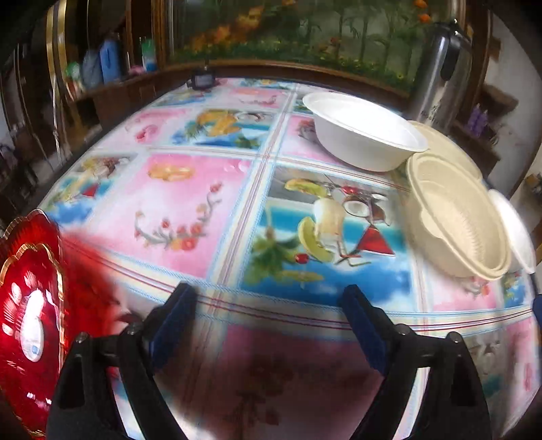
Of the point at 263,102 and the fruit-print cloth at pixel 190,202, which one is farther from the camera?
The point at 263,102
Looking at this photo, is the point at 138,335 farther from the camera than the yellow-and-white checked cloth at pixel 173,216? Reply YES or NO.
Not in the image
